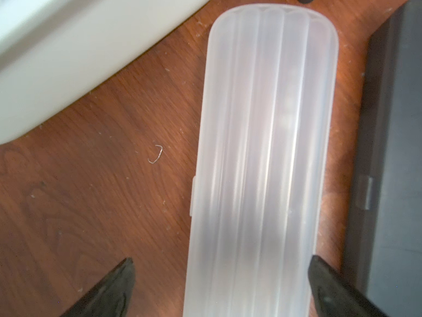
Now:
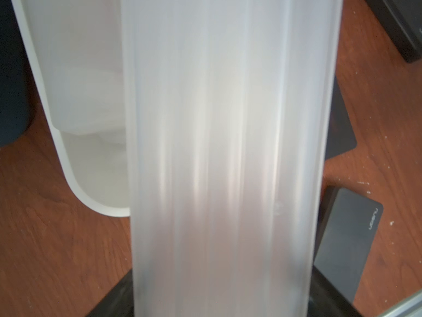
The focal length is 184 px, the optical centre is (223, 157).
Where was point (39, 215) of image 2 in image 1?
out of view
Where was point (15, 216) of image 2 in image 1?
out of view
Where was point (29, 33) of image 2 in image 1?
out of view
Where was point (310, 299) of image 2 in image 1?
on the gripper
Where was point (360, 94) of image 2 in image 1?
out of view
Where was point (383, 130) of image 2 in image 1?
out of view
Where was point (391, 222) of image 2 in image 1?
out of view
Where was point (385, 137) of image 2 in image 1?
out of view
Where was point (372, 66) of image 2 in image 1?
out of view
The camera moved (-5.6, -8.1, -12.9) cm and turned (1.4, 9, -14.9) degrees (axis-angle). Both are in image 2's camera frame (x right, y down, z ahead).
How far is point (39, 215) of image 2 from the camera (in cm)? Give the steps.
In image 1: out of view, so can't triangulate
Depth by eye ≈ 24.1 cm
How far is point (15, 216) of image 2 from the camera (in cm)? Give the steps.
In image 1: out of view, so can't triangulate
Depth by eye ≈ 24.0 cm
